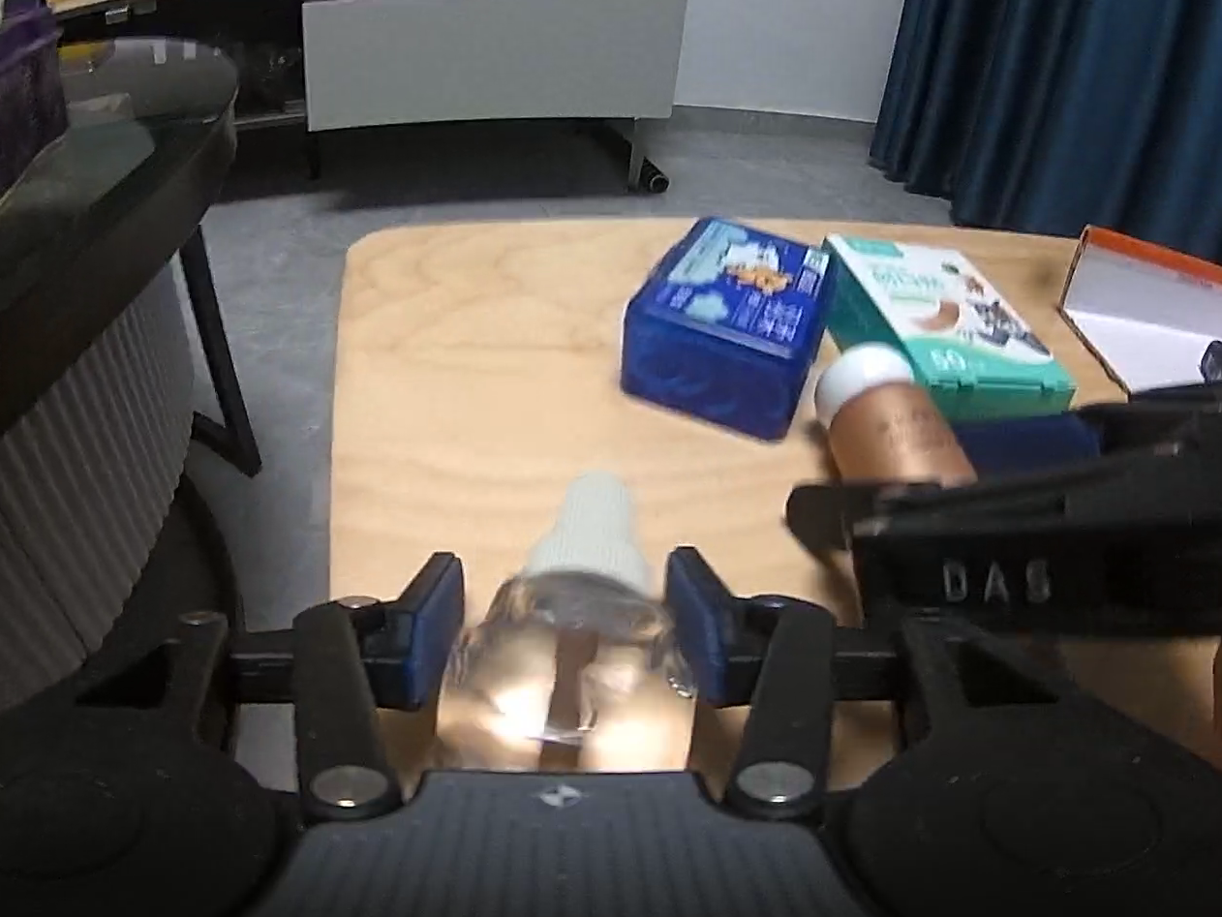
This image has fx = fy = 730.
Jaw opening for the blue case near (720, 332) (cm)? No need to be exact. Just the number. 5
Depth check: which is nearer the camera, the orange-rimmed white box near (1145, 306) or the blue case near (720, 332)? blue case
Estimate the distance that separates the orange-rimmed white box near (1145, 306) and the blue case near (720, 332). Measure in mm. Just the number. 282
